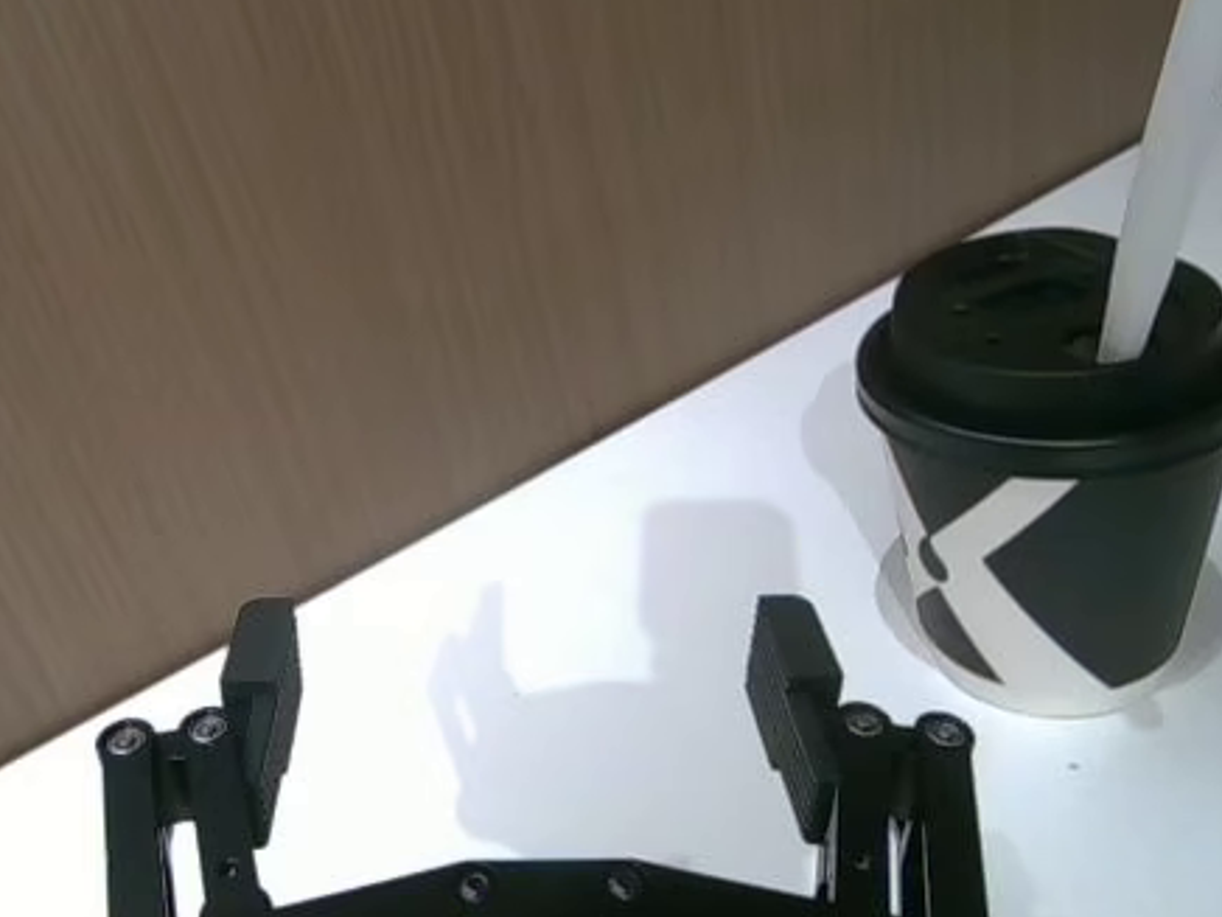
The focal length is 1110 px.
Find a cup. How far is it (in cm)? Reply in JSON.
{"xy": [1058, 478], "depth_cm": 24.0}
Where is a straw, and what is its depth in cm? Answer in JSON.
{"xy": [1139, 281], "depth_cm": 22.4}
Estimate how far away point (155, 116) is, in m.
0.327
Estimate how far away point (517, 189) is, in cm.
40.4
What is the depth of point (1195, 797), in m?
0.257
